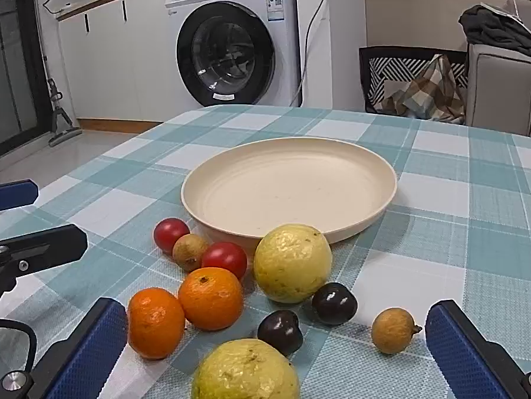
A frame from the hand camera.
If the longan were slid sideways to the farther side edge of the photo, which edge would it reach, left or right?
left
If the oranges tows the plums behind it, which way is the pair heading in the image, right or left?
left
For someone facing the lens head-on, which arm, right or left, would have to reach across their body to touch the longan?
right
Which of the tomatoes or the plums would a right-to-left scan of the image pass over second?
the tomatoes
